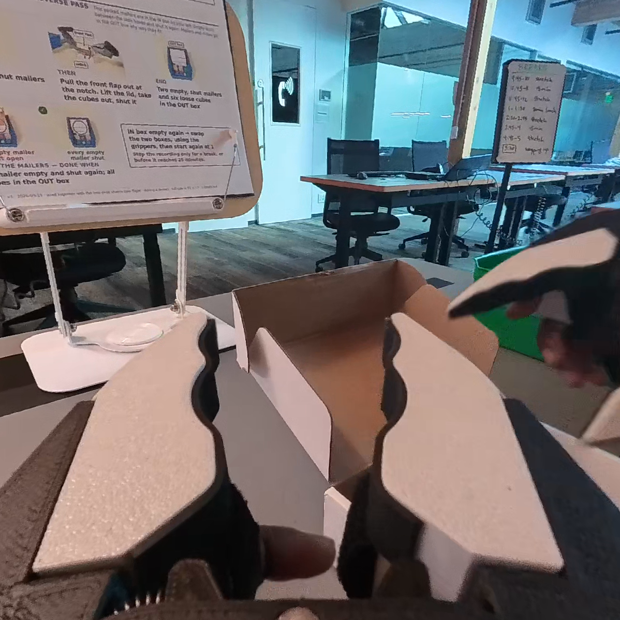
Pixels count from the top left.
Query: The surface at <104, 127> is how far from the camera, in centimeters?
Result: 41.6
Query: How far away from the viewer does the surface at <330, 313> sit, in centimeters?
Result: 32.1
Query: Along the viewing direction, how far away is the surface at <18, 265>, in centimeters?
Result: 172.0
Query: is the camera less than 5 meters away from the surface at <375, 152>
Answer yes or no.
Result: yes
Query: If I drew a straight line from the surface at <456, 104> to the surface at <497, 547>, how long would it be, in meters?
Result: 5.136
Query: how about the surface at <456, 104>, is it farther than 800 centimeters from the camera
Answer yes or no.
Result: no
